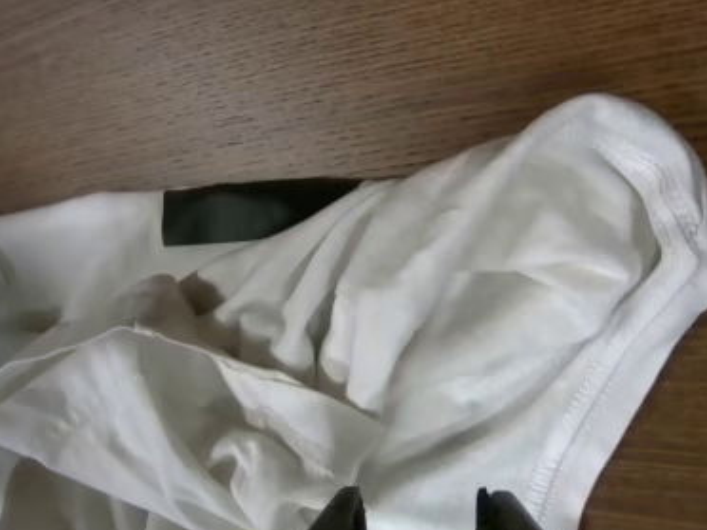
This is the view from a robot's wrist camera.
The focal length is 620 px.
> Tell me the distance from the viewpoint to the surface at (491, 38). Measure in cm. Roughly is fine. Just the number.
18
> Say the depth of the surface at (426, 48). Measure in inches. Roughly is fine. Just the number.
8
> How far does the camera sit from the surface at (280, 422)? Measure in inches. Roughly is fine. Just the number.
8
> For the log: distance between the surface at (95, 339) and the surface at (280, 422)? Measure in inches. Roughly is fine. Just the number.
3
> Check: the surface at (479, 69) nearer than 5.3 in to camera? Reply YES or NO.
NO
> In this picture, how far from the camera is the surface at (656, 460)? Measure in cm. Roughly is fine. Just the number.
18
